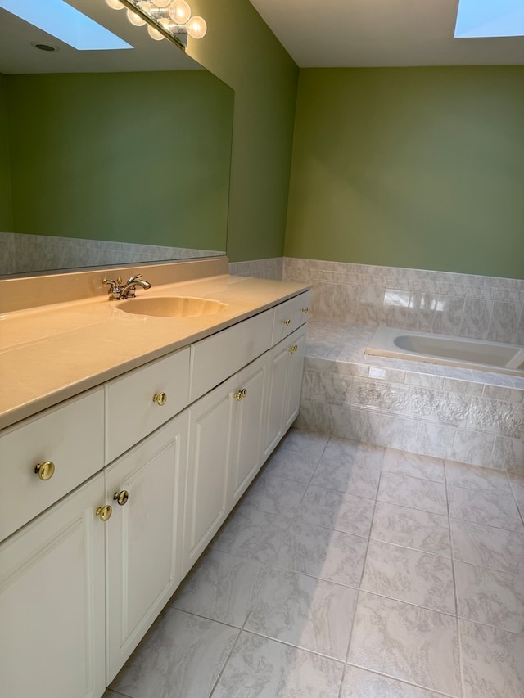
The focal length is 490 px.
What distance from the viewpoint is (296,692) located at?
1204 millimetres

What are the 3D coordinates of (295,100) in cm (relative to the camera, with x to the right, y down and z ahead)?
(25, -185, 363)

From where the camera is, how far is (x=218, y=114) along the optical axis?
7.77 ft

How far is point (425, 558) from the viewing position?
176 cm

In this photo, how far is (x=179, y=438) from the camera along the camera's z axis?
4.05 feet

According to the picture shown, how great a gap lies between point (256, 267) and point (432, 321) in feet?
4.62

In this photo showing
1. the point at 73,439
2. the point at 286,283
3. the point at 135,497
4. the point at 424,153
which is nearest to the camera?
the point at 73,439

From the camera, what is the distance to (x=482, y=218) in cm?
341

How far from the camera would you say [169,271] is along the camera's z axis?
2080 millimetres

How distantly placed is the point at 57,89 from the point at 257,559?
159cm

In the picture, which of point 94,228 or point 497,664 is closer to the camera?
point 497,664

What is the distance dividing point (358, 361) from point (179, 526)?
5.43 feet

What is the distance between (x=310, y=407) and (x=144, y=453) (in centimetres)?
179

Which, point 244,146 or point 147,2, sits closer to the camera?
point 147,2

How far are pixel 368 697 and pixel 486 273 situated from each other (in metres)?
2.98

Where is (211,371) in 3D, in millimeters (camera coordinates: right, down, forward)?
(-142, 62, 1379)

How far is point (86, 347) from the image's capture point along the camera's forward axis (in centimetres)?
102

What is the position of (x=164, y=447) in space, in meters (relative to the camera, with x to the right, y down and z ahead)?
(-0.23, 0.23, 1.16)

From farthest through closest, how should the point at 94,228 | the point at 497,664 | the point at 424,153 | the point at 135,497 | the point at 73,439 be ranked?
1. the point at 424,153
2. the point at 94,228
3. the point at 497,664
4. the point at 135,497
5. the point at 73,439

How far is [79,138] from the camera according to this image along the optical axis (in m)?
1.50

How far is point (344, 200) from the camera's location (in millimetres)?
3686

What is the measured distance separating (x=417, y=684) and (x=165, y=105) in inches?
83.1

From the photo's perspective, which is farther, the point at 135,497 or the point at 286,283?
the point at 286,283
